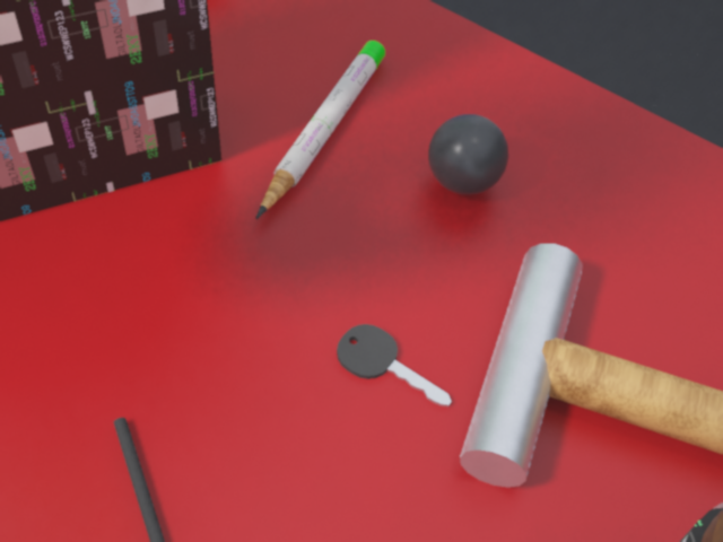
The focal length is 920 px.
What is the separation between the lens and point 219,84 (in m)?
0.505

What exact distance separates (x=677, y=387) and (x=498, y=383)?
0.240 feet

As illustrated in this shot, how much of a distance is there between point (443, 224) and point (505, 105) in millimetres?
96

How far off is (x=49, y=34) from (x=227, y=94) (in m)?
0.140

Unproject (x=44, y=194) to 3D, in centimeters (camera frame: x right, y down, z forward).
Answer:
(-15.0, -3.6, 43.6)

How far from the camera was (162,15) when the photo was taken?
0.387 m

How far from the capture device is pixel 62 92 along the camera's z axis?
1.297 feet

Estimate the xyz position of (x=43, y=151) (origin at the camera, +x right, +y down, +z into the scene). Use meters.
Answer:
(-0.144, -0.054, 0.416)

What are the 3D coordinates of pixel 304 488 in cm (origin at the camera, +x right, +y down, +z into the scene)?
(-2.3, 8.7, 36.5)

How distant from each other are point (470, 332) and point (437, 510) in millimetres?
87

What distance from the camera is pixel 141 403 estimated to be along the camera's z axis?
38.4 centimetres

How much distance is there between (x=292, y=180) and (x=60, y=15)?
0.135m

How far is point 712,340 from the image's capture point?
42.0 centimetres

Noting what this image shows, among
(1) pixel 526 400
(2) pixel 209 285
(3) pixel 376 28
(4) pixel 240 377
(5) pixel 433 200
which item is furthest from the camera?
(3) pixel 376 28

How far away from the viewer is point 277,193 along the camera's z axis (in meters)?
0.447

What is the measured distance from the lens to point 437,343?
0.410 m

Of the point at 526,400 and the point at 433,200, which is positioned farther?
the point at 433,200

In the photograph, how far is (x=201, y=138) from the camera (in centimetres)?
45.1

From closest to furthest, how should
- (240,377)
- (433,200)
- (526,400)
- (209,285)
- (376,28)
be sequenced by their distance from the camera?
(526,400) < (240,377) < (209,285) < (433,200) < (376,28)

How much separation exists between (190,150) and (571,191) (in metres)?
0.194

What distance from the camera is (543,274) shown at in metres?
0.404

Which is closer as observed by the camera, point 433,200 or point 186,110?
point 186,110
